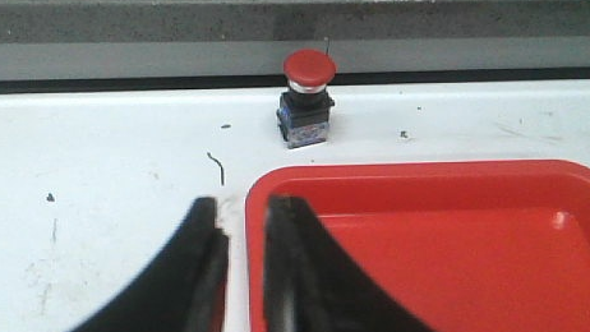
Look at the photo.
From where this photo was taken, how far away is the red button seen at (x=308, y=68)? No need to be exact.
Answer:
Maybe 46 centimeters.
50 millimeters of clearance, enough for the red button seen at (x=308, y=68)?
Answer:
Yes.
